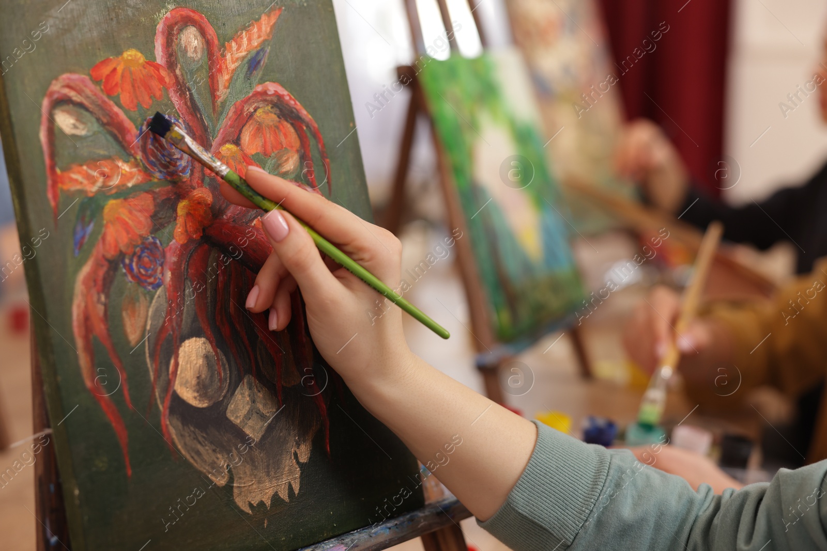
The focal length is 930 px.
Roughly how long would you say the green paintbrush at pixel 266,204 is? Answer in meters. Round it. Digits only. 0.19
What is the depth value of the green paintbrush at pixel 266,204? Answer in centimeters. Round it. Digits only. 48
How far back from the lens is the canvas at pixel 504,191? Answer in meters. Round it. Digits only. 1.03
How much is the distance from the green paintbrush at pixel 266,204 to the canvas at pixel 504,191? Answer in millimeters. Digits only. 580
